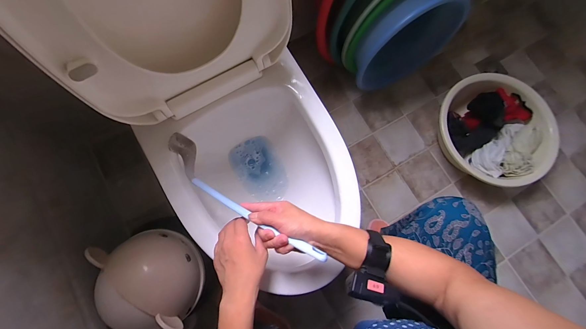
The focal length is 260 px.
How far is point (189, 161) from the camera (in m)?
0.426
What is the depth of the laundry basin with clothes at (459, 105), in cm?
86.9
